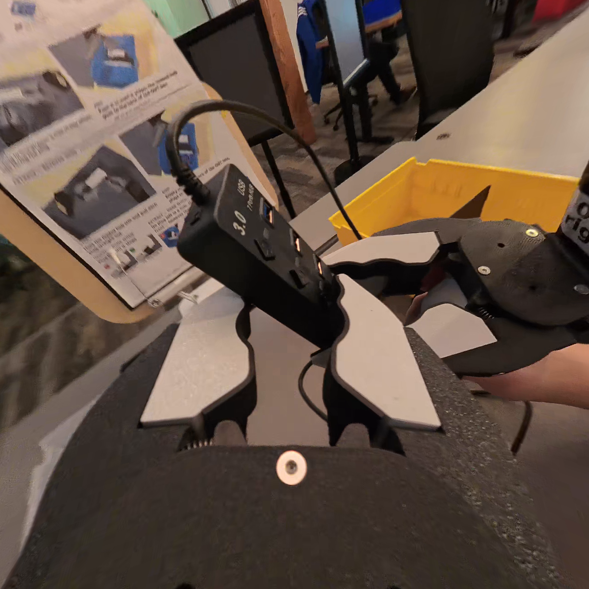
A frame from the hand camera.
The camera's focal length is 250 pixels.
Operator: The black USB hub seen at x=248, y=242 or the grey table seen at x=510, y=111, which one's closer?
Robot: black USB hub
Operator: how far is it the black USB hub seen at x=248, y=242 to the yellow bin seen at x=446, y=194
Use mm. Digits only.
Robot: 488
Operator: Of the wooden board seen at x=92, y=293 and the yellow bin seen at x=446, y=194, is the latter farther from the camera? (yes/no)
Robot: yes
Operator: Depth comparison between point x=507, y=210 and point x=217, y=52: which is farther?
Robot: point x=217, y=52
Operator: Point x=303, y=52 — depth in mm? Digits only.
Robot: 2566
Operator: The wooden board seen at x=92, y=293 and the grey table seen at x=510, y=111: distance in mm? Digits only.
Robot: 1072
